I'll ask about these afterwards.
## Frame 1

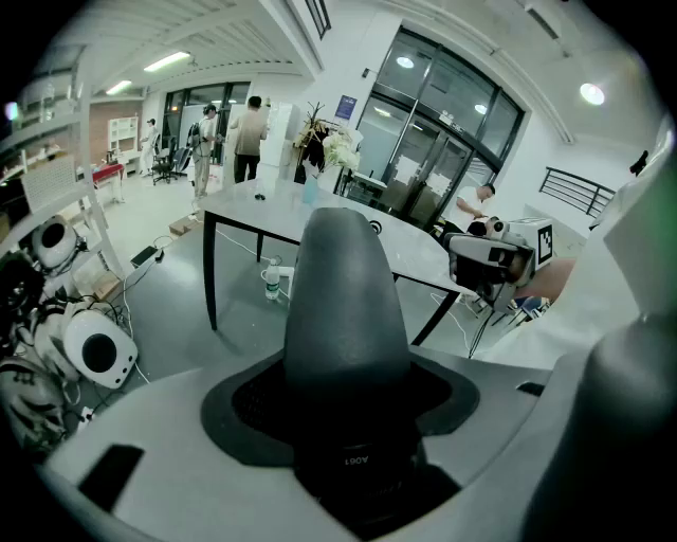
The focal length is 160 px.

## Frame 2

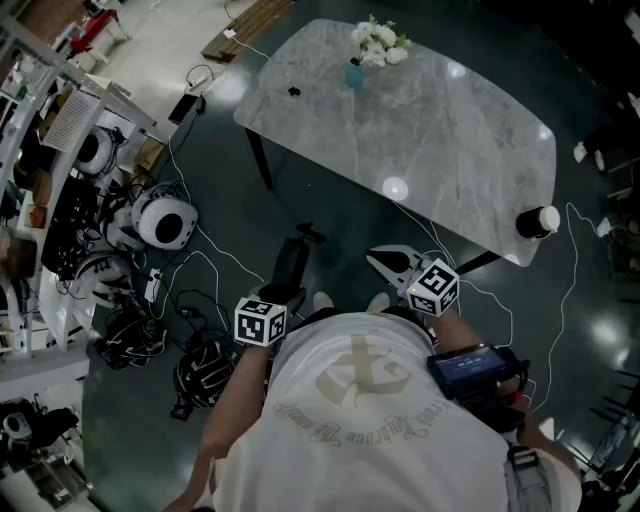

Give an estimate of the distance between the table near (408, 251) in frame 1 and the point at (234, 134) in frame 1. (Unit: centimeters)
379.8

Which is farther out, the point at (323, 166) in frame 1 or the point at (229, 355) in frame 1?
point at (323, 166) in frame 1

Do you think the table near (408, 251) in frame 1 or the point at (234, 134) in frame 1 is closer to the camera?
table near (408, 251) in frame 1

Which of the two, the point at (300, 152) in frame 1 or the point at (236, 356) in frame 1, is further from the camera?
point at (300, 152) in frame 1

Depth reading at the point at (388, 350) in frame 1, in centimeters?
8.1

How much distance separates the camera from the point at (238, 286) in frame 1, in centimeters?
106.7

